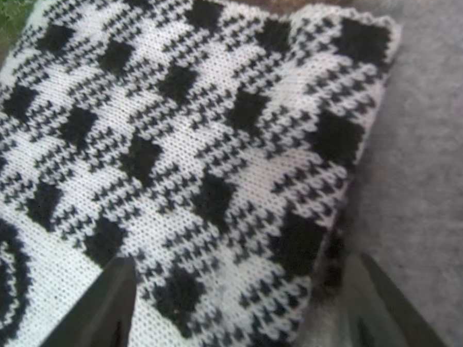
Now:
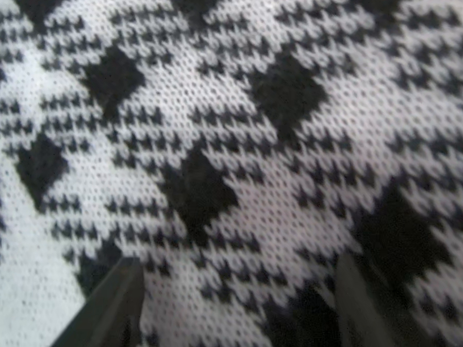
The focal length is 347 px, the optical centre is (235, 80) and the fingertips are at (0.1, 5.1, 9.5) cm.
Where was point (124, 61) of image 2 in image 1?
[82, 112]
